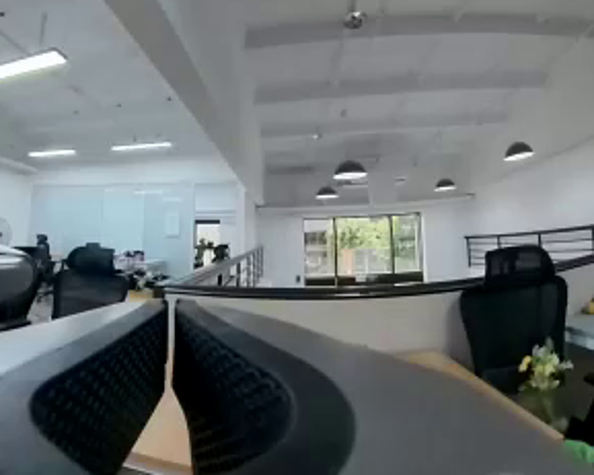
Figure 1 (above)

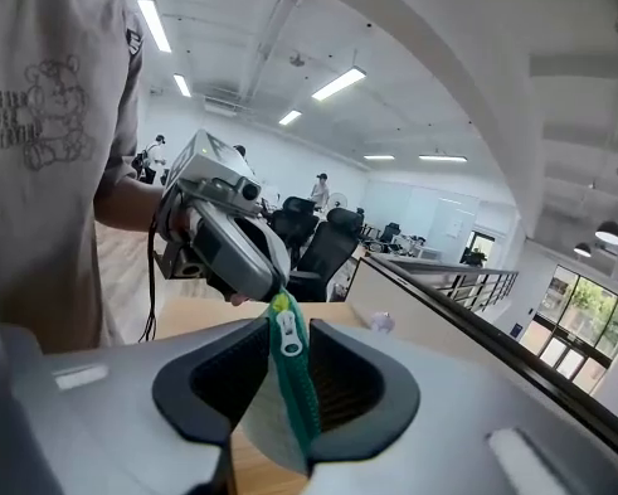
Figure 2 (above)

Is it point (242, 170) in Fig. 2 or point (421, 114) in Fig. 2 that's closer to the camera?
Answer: point (242, 170) in Fig. 2
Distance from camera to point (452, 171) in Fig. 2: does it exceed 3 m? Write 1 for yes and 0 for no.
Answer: 1
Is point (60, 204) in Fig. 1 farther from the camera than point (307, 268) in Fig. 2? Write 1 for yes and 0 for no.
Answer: 1
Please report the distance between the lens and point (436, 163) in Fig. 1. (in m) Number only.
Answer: 7.89
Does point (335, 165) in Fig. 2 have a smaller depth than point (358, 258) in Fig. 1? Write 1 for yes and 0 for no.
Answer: 1
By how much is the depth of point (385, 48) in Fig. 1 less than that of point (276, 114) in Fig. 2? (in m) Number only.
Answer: 0.96
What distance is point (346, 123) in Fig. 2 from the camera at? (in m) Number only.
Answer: 5.38
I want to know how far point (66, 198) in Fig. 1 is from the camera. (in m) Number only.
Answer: 5.38
